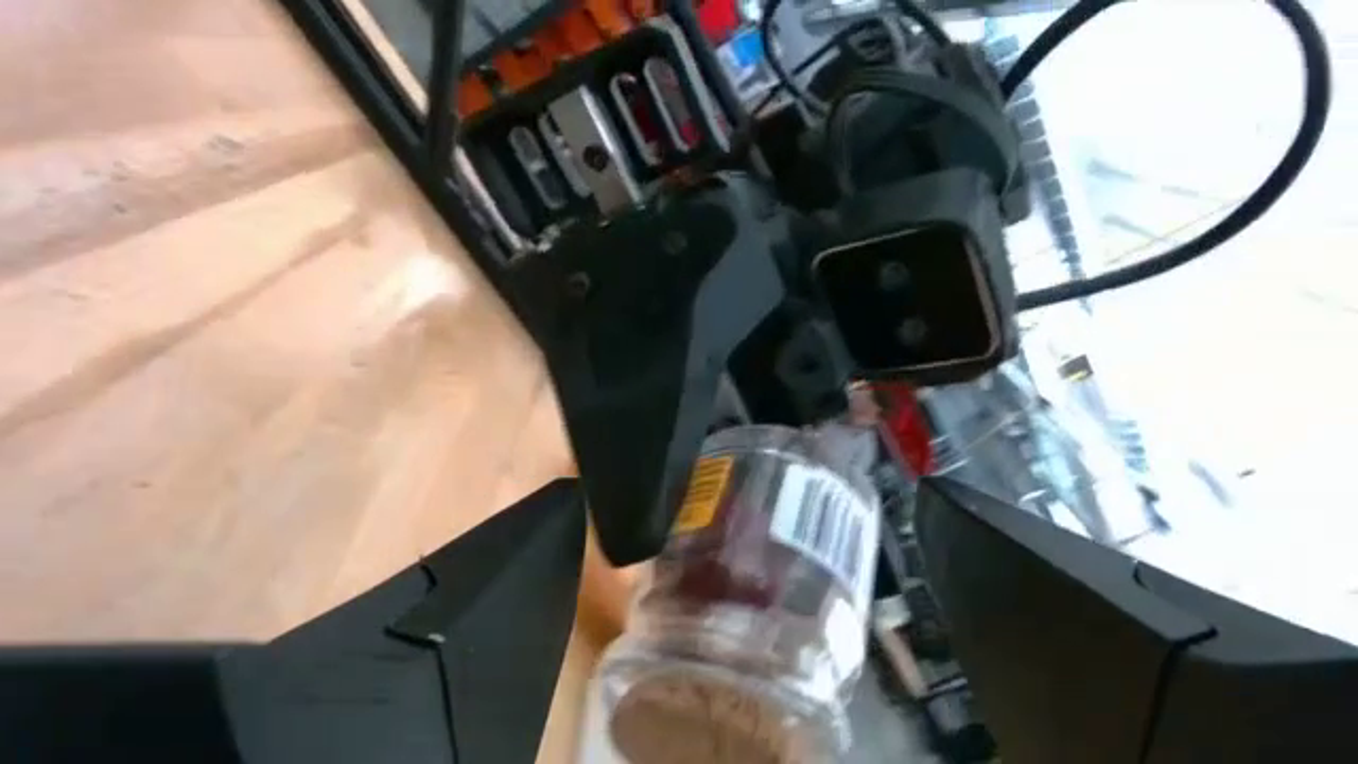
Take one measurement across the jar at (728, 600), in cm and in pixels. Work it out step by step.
Real span ≈ 3.7 cm
Endpoints: (643, 589), (868, 619)
Apparent span = sqrt((868 - 643)^2 + (619 - 589)^2) = 227 px
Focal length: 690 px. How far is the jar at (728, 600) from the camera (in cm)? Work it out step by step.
Depth = focal length * real span / apparent span = 690 * 3.7 / 227 = 11.2 cm
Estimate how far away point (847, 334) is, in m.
0.203
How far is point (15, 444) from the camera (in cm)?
22.2
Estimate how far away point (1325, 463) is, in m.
3.530
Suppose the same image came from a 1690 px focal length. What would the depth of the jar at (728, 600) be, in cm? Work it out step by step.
Depth = focal length * real span / apparent span = 1690 * 3.7 / 227 = 27.5 cm
